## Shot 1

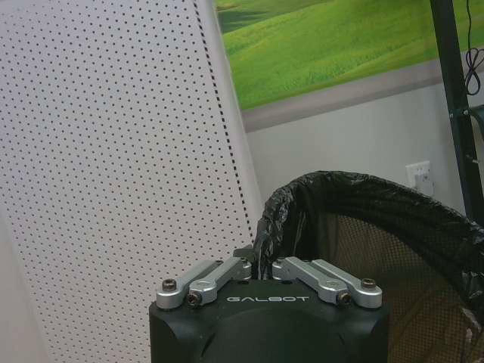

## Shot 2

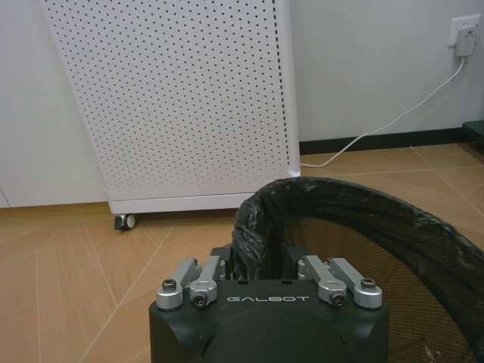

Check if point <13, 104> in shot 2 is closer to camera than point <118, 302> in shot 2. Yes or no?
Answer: No
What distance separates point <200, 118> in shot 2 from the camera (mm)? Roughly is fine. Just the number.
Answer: 709
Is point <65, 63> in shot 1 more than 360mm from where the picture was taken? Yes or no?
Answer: Yes
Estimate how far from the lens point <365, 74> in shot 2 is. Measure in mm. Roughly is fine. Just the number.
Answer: 1095
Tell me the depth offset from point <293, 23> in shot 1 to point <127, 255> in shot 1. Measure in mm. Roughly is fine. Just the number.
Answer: -423
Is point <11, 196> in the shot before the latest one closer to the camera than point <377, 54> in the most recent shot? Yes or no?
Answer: Yes
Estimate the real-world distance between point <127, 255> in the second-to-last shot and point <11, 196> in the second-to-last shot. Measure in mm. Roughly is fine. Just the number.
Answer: 275
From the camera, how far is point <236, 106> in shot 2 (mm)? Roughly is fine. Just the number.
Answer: 684
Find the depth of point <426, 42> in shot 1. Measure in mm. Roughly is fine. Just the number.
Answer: 1015
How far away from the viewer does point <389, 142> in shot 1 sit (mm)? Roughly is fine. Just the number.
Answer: 1068
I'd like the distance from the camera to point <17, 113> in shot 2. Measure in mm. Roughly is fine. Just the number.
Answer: 832
